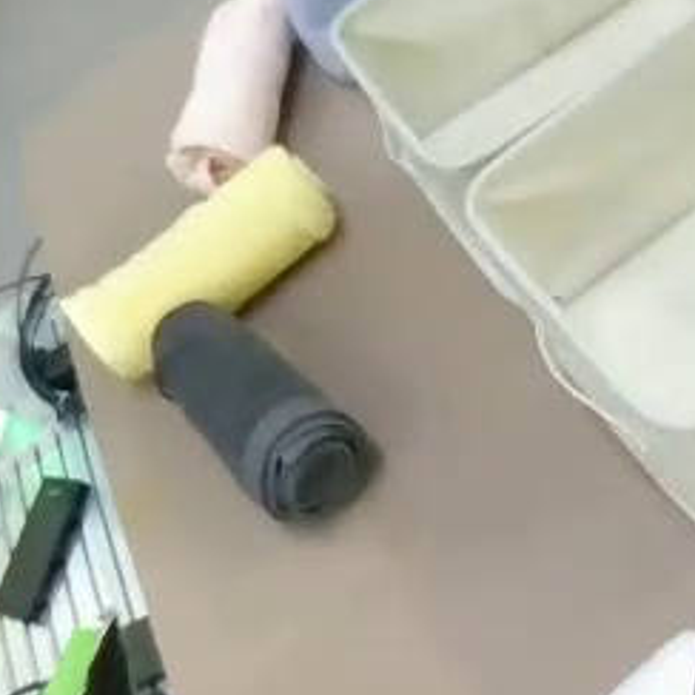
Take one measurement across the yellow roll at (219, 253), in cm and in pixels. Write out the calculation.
True size ≈ 21.7 cm
Endpoints: (91, 350), (316, 180)
Size in pixels = √((316 - 91)² + (350 - 180)²) = 282 px
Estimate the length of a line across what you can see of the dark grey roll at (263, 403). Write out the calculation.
True size ≈ 7.4 cm
Endpoints: (215, 452), (296, 371)
Size in pixels = √((296 - 215)² + (452 - 371)²) = 115 px
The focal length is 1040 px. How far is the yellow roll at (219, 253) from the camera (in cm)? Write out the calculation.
Distance = focal length × true size / size in pixels = 1040 × 21.7 / 282 = 80.0 cm
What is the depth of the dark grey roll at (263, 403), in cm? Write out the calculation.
Distance = focal length × true size / size in pixels = 1040 × 7.4 / 115 = 66.9 cm
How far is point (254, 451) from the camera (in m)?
0.635
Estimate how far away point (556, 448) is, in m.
0.628
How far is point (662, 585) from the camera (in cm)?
55.2
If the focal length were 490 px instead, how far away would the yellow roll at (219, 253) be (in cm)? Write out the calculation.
Distance = focal length × true size / size in pixels = 490 × 21.7 / 282 = 37.7 cm
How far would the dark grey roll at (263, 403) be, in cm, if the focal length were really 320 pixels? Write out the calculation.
Distance = focal length × true size / size in pixels = 320 × 7.4 / 115 = 20.6 cm
